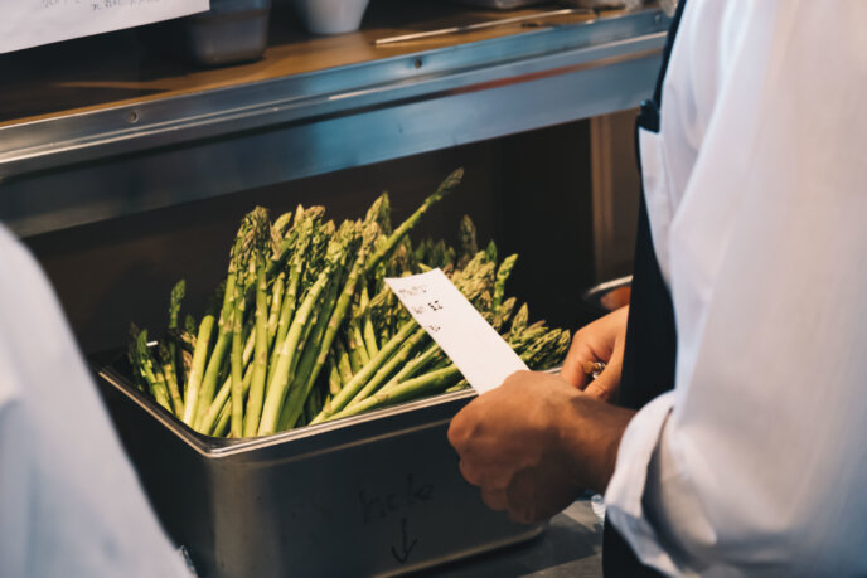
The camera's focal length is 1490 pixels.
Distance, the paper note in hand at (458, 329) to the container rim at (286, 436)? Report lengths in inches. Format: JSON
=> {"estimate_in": 5.4}
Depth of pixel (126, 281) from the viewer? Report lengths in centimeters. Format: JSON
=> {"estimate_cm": 134.2}
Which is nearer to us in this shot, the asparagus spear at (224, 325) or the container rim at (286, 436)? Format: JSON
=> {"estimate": "container rim"}
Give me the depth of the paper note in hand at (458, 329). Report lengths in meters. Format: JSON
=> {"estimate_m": 0.992}
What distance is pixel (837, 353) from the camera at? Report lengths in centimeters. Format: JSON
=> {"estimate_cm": 72.5}
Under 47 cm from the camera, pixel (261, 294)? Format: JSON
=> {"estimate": false}
